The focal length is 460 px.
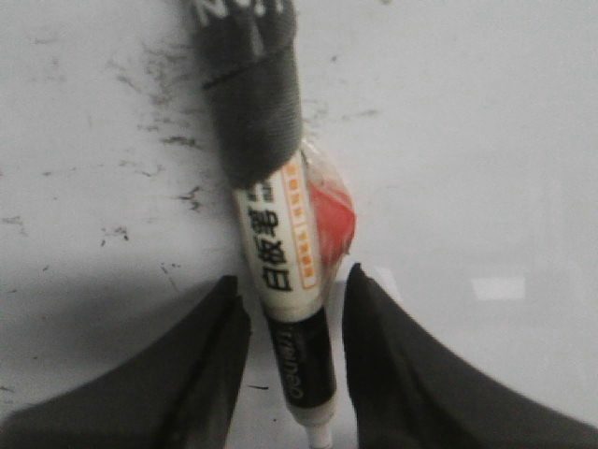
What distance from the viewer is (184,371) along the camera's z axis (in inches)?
2.86

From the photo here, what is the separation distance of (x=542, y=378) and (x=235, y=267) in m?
0.103

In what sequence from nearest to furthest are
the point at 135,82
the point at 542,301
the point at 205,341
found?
the point at 205,341 → the point at 135,82 → the point at 542,301

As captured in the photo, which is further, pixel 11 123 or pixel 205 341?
pixel 11 123

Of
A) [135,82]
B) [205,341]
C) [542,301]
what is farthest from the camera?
[542,301]

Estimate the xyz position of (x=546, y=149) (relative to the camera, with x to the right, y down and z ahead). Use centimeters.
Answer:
(6.0, -1.3, 11.3)

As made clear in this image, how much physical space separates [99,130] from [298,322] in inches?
2.67

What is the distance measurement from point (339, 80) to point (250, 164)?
3.2 cm

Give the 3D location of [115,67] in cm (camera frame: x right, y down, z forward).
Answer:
(-4.3, -3.2, 10.8)

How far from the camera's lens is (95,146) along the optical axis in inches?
4.59

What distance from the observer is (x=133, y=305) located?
0.452 feet

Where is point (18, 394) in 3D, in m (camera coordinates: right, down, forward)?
(-0.095, 0.064, 0.155)

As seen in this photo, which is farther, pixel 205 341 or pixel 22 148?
pixel 22 148

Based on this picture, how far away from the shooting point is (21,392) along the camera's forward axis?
155mm

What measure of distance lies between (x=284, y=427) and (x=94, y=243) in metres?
0.090

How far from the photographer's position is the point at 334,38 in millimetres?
104

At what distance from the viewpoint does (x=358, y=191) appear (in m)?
0.120

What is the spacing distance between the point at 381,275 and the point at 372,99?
50mm

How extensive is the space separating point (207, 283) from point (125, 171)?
0.040m

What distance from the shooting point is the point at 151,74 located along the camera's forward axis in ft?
0.356

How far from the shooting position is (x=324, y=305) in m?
0.112

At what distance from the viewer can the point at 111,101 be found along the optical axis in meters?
0.112

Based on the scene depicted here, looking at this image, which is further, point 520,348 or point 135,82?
point 520,348
